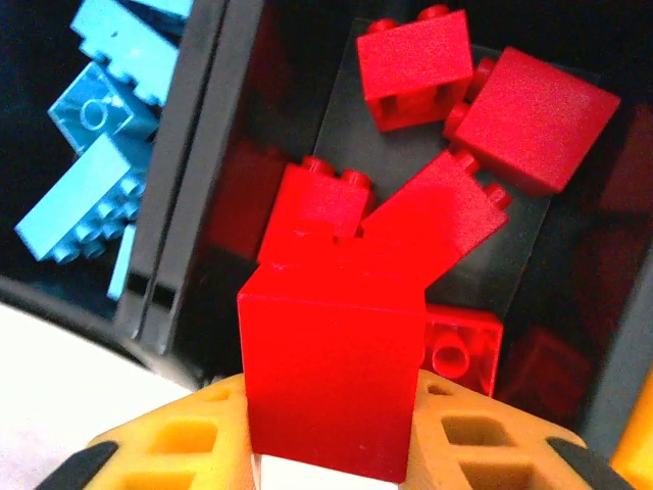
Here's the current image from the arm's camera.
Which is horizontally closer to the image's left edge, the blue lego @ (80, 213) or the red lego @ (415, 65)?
The blue lego.
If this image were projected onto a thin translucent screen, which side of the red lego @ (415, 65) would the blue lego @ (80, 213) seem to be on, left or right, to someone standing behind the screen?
Right.
